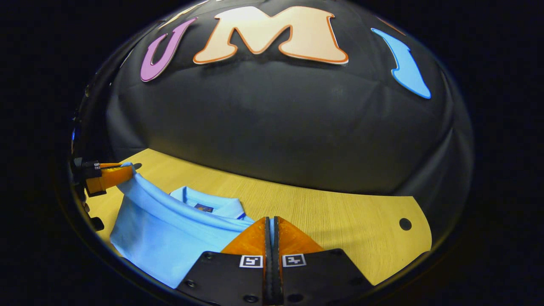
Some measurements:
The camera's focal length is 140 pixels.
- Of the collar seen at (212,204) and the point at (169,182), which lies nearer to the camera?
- the collar seen at (212,204)
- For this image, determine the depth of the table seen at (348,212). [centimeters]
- 25.4 centimeters
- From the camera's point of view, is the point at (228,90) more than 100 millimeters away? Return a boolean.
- true
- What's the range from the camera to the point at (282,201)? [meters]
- 0.290 meters
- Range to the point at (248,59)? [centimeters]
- 21.7 centimeters
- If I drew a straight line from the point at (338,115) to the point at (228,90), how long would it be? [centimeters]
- 24.2 centimeters
